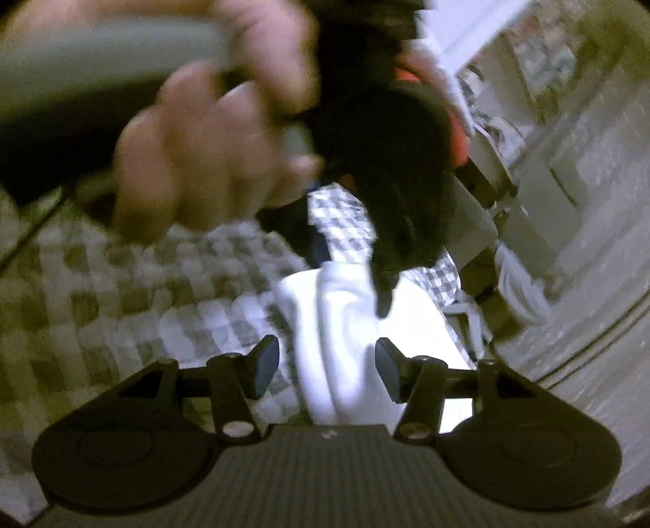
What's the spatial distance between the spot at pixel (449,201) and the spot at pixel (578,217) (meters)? around 1.803 meters
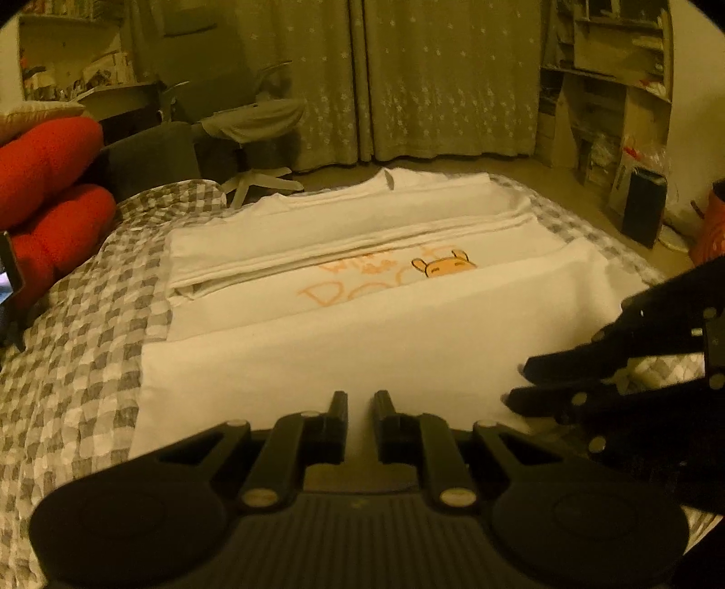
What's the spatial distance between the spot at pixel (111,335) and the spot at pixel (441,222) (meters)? around 0.296 meters
